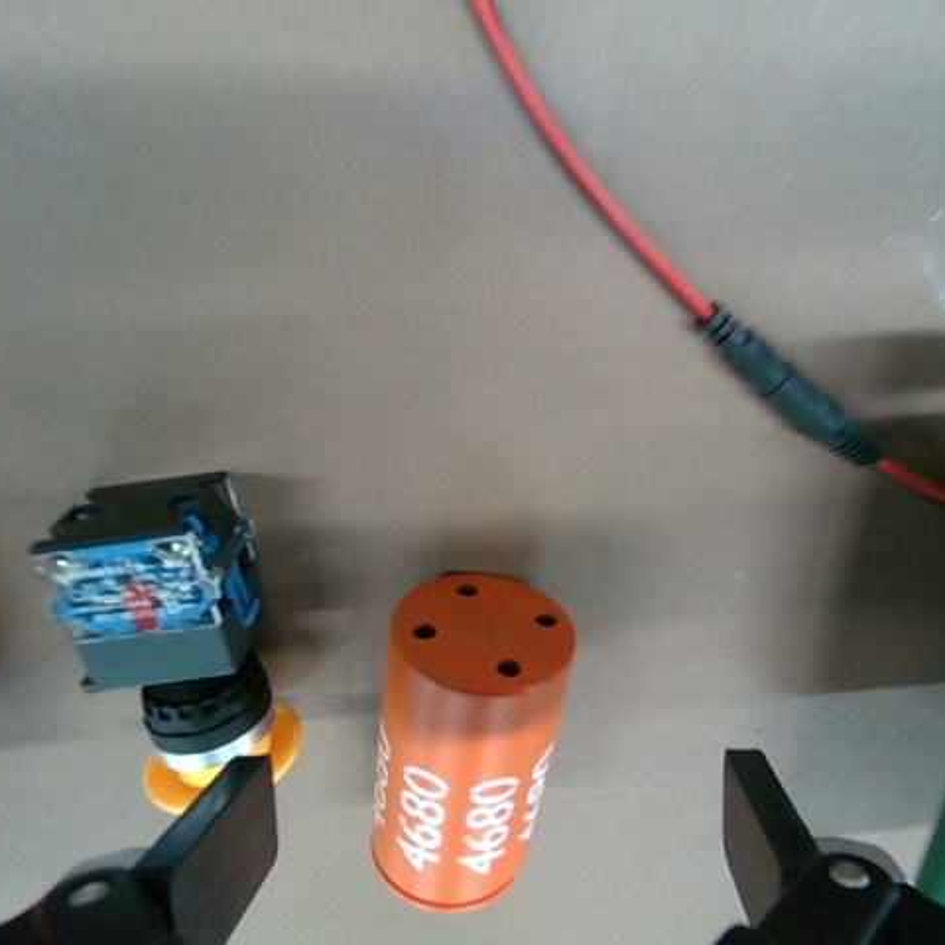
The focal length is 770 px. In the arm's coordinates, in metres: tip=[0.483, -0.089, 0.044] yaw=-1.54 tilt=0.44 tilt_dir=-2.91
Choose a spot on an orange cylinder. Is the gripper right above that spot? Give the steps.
Orange cylinder: at (475, 768)
Spot straight below the gripper: (501, 730)
Gap right in the image: about -0.006 m
Gap up in the image: about -0.011 m
Image right, in the arm's axes = (cos(yaw), sin(yaw)) = (cos(-1.54), sin(-1.54)) = (0.031, -1.000)
Image up, in the arm's axes = (-sin(yaw), cos(yaw)) = (1.000, 0.031)
Move = gap right * image right + gap up * image up = -0.006 * (0.031, -1.000) + (-0.011) * (1.000, 0.031) = (-0.011, 0.006) m
Goal = tip + move = (0.483, -0.089) + (-0.011, 0.006) = (0.472, -0.083) m
Length of the move = sqrt((-0.011)^2 + 0.006^2) = 0.013 m
Lined up (within 0.02 m)? 0.013 < 0.02, so yes
